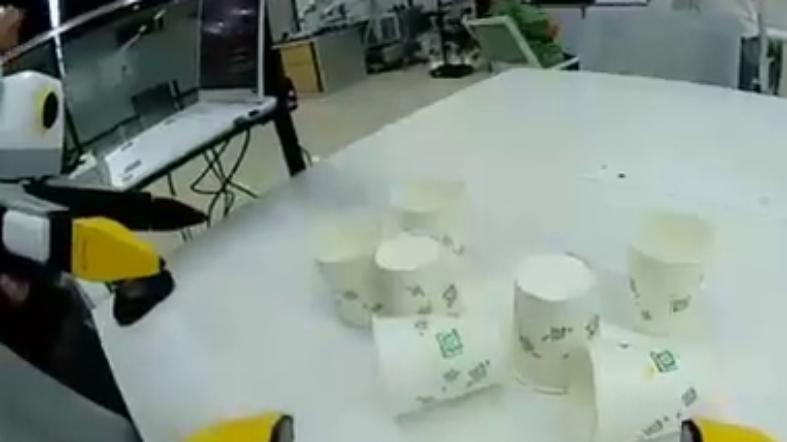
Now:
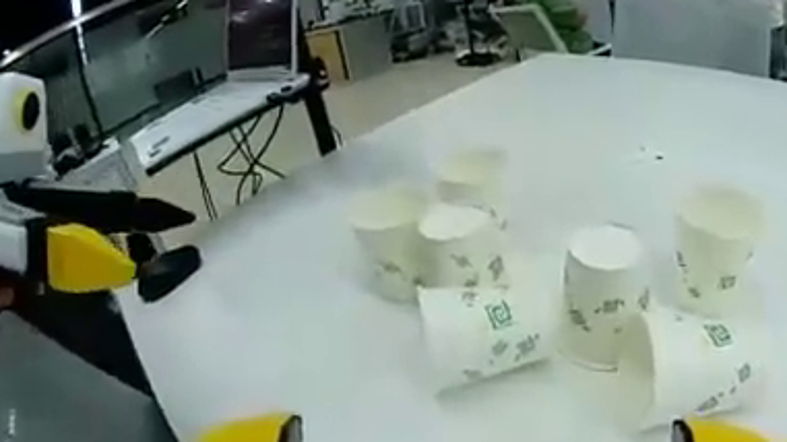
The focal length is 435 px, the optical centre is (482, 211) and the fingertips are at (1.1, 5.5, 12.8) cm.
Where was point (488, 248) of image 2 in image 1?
[442, 278]
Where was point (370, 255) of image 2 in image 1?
[330, 284]
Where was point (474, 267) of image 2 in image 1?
[427, 296]
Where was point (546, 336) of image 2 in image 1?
[497, 362]
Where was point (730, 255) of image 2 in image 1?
[681, 279]
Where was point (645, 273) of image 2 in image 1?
[594, 301]
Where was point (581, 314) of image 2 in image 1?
[529, 342]
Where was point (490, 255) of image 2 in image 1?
[444, 284]
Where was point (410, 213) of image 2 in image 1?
[367, 244]
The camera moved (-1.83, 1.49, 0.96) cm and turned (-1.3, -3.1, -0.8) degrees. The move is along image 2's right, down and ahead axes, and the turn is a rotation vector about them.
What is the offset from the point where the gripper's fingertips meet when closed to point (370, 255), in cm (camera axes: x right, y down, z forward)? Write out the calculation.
Match in image 1: (330, 284)
Lens distortion: too large to triangulate
Depth by eye ~ 35.0 cm
Right of the camera ~ -9.3 cm
Down from the camera ~ 3.6 cm
From the fingertips = (right, down, depth) - fingertips = (-9.3, 3.6, 35.0) - (1.1, 5.5, 12.8) = (-10.4, -1.9, 22.2) cm
If I closed now, would that point be between the fingertips? no
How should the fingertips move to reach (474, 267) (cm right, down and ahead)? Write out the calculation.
Match in image 1: (427, 296)
Lens distortion: small
Without the rotation = (427, 296) rotated by (1.3, 3.1, 0.8) degrees = (450, 285)
Shift in x = 450 - 474 = -24 px
Pixels from centre = 450 - 482 = -32 px
Depth = (focal length * move right - pixels from centre * move ahead) / shift = (435 * (-1.83) - (-32) * 0.96) / (-24) = (-796.05 - (-30.72)) / (-24) = -765.33 / (-24) = 31.9 cm
Right of the camera = (x - centre x) * depth / focal length = (474 - 482) * 31.9 / 435 = -0.6 cm
Down from the camera = (y - centre y) * depth / focal length = (267 - 211) * 31.9 / 435 = 4.1 cm
From the fingertips = (right, down, depth) - fingertips = (-0.6, 4.1, 31.9) - (1.1, 5.5, 12.8) = (-1.7, -1.4, 19.1) cm
If I closed now, would that point be between the fingertips? no
